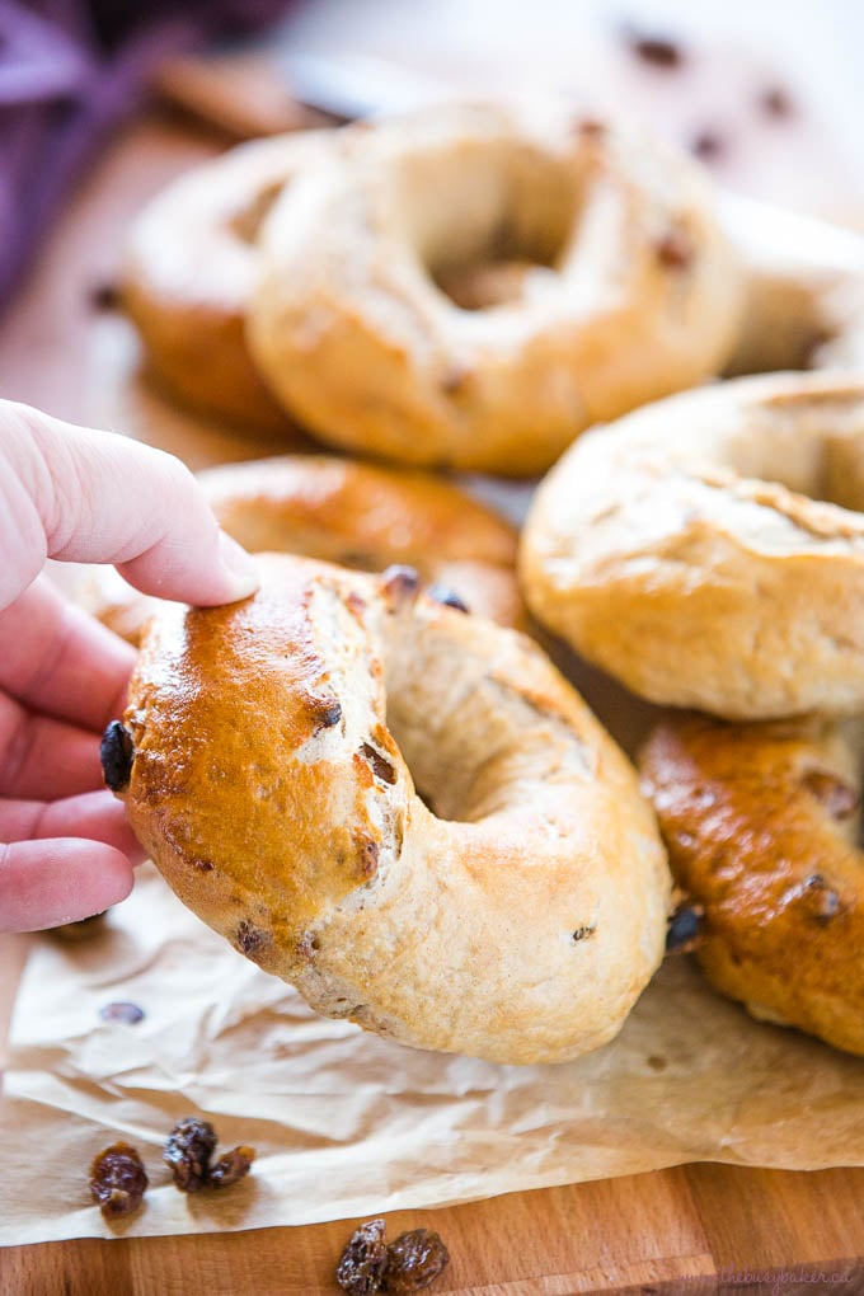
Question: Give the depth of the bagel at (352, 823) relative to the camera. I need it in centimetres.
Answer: ~27.0 cm

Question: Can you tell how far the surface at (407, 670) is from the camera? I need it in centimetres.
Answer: ~30.6 cm

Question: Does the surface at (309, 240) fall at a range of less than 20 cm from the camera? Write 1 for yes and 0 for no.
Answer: 0

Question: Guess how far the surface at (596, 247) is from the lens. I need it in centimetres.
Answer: ~38.2 cm

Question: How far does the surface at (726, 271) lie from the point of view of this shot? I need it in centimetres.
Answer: ~38.7 cm

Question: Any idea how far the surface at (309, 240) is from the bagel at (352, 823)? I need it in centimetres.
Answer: ~15.1 cm

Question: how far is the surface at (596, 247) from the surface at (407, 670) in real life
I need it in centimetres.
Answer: ~12.2 cm

